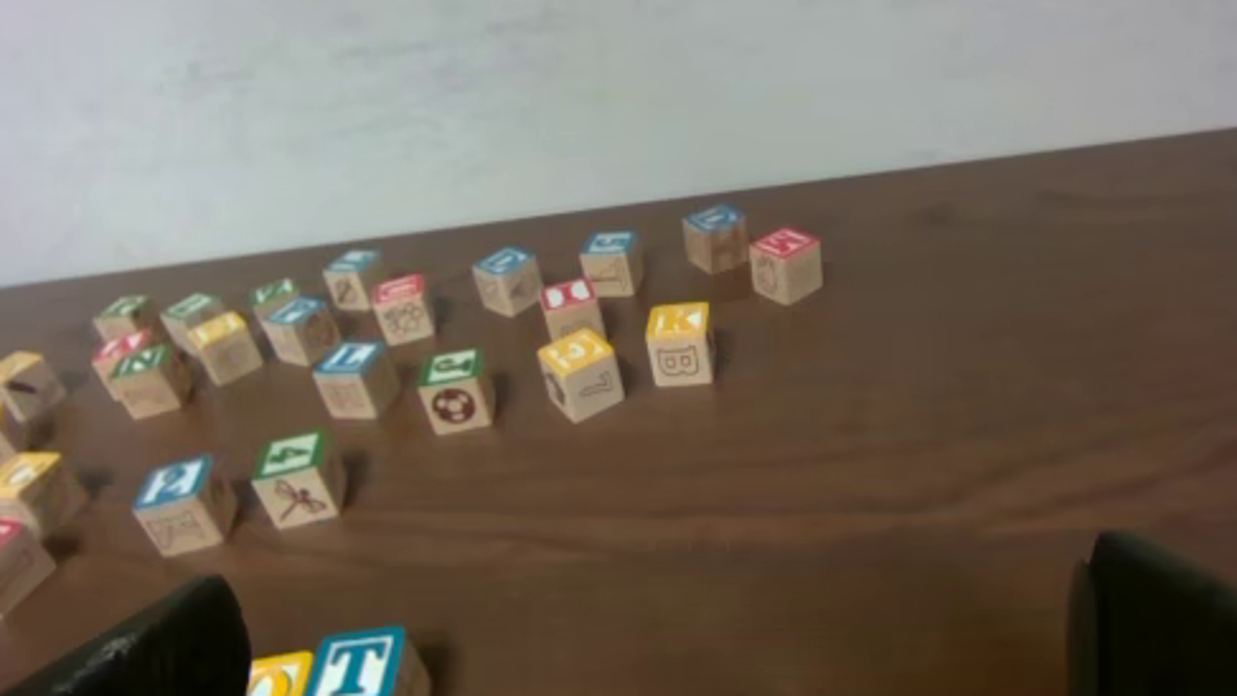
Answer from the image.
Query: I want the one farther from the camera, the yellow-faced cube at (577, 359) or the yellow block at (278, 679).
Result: The yellow-faced cube
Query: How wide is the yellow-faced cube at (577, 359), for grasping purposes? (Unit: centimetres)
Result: About 3.6 cm
